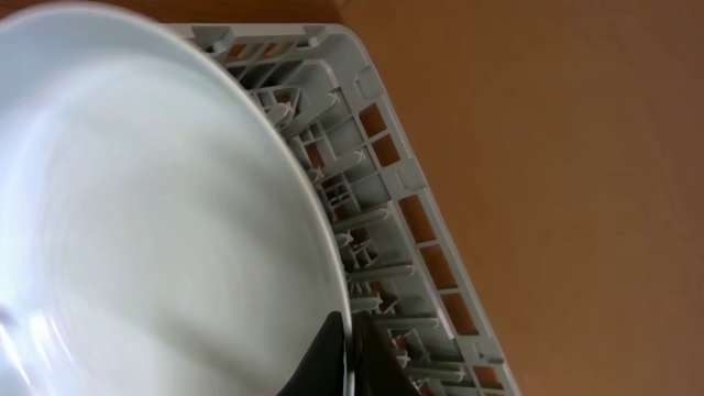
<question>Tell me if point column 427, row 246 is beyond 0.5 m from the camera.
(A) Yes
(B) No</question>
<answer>(B)</answer>
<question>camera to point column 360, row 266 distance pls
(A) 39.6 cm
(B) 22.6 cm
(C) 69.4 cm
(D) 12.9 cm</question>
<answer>(A)</answer>
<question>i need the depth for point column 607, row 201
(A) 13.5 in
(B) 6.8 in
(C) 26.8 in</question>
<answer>(A)</answer>
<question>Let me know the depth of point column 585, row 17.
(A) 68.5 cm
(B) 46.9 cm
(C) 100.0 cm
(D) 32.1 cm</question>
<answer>(D)</answer>
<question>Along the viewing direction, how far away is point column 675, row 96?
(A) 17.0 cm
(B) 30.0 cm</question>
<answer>(B)</answer>
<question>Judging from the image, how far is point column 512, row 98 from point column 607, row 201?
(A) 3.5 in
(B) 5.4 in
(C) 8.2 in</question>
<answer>(B)</answer>
